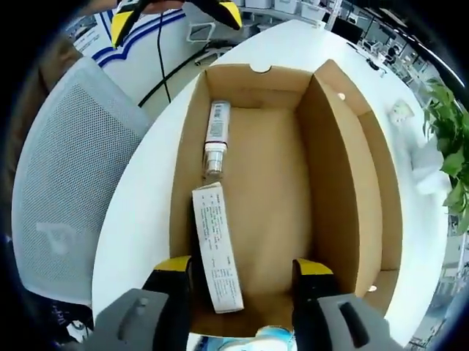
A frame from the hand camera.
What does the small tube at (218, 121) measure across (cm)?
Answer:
About 2.7 centimetres, judging by the image.
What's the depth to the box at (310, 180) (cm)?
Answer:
The depth is 19.9 centimetres.
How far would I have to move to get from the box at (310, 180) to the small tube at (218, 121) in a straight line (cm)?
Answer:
Close to 14.9 centimetres.
